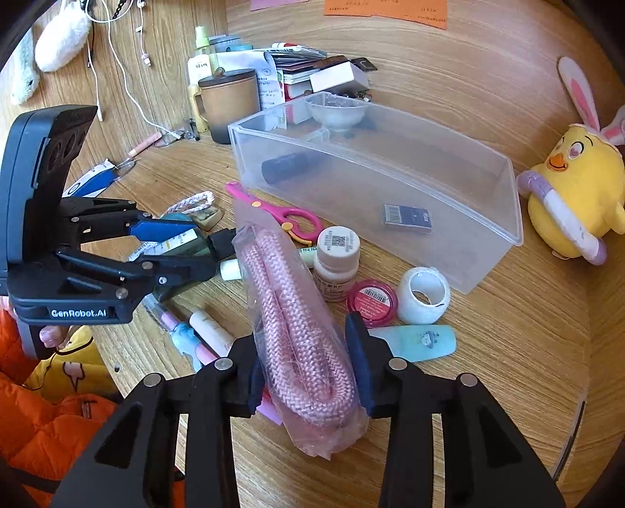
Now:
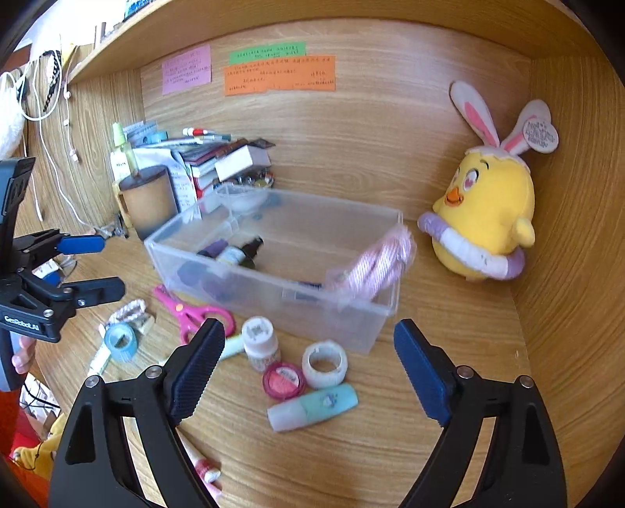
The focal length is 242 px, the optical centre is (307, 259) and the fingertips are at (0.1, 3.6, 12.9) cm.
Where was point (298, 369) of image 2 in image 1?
[392, 293]
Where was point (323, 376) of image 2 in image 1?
[422, 307]
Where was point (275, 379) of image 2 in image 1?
[361, 300]
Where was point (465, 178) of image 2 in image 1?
[570, 148]
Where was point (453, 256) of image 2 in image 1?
[553, 218]
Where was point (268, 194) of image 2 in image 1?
[364, 114]
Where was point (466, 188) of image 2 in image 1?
[570, 157]
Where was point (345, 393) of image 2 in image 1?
[445, 335]
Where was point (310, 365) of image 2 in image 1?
[409, 291]
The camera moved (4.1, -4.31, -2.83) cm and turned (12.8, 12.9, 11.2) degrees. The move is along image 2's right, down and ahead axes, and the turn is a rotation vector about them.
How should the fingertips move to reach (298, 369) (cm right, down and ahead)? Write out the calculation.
Same point in image 1: (392, 293)
Lens distortion: too large to triangulate
Estimated depth ≈ 19.2 cm
Right of the camera ≈ -0.8 cm
Down from the camera ≈ 9.4 cm
From the fingertips = (right, down, depth) − fingertips = (-0.8, 9.4, 19.2) − (0.1, 3.6, 12.9) = (-0.9, 5.8, 6.3) cm
Would the fingertips close on that exact spot? no
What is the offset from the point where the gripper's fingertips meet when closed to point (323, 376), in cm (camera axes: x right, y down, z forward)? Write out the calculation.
Same point in image 1: (422, 307)
Lens distortion: too large to triangulate
Estimated depth ≈ 17.6 cm
Right of the camera ≈ 1.2 cm
Down from the camera ≈ 9.3 cm
From the fingertips = (right, down, depth) − fingertips = (1.2, 9.3, 17.6) − (0.1, 3.6, 12.9) = (1.1, 5.7, 4.7) cm
Would the fingertips close on that exact spot? no
